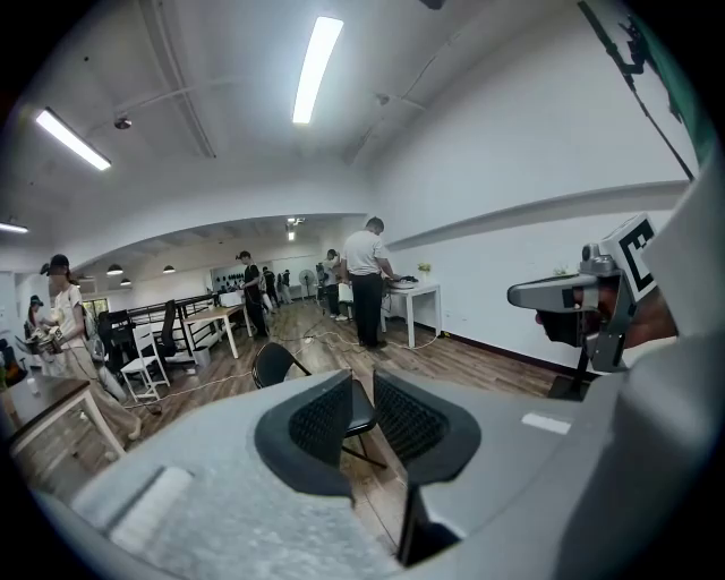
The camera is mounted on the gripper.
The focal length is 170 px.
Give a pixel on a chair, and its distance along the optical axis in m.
(276, 364), 0.77 meters

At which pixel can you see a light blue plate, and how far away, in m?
I don't see a light blue plate.

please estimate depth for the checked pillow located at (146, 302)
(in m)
The camera can't see the checked pillow from here.

